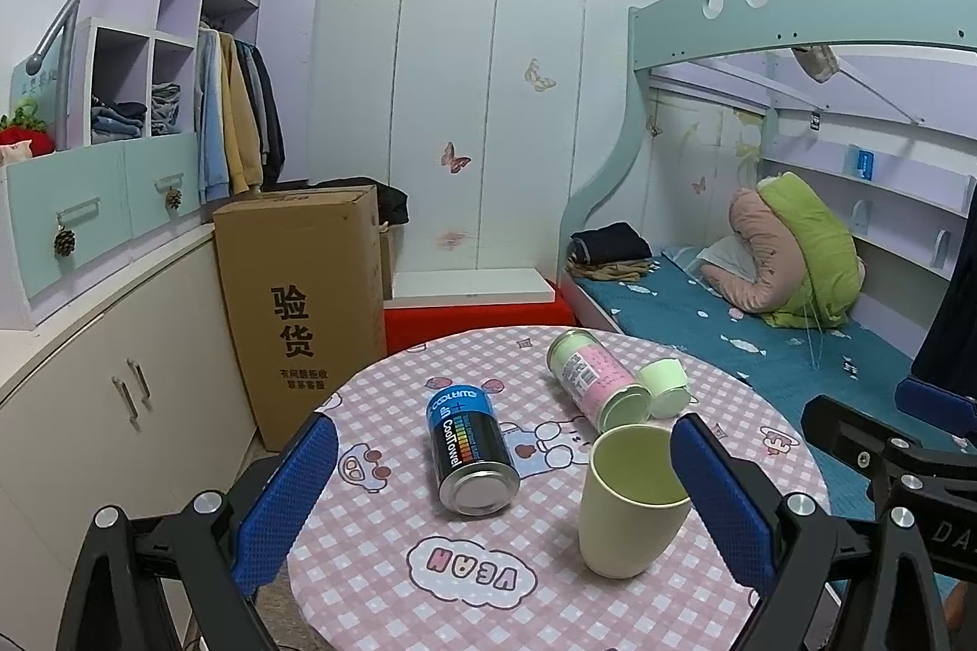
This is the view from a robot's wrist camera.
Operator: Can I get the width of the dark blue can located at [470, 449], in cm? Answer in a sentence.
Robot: I'd say 6.1 cm.
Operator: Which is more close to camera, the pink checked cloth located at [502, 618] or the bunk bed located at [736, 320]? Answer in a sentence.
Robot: The pink checked cloth sits closer.
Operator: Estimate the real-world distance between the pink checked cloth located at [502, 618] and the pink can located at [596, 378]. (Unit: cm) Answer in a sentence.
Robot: I'd say 25.4 cm.
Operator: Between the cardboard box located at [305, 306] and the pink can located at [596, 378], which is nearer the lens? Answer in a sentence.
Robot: The pink can is closer to the camera.
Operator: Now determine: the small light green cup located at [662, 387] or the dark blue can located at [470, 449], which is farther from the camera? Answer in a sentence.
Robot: I think the small light green cup.
